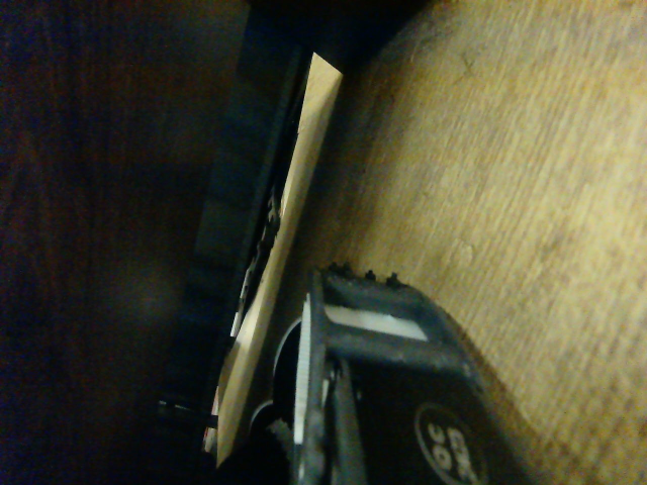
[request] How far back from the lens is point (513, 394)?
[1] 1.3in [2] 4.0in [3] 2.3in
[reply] 3
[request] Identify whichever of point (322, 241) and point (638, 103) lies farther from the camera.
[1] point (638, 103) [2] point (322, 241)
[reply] 2
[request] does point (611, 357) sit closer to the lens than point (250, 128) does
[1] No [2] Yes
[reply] 2
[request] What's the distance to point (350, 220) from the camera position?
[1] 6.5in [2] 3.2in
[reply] 1
